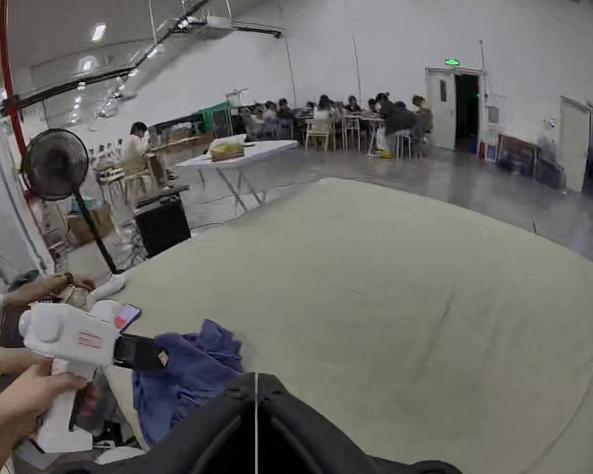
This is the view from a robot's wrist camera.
camera to the surface at [139, 276] distance pls
A: 30.7 inches
B: 47.3 inches
A
Quick one: the surface at [445, 194] or the surface at [397, 241], which is farther out from the camera?
A: the surface at [397, 241]
B: the surface at [445, 194]
B
Check which of the surface at [368, 174] and the surface at [218, 277] is farther from the camera.
A: the surface at [218, 277]
B: the surface at [368, 174]
B
Next, the distance between the surface at [324, 171] and the surface at [397, 241].
A: 934.1 inches
B: 238.3 inches
C: 471.8 inches
D: 120.4 inches
D
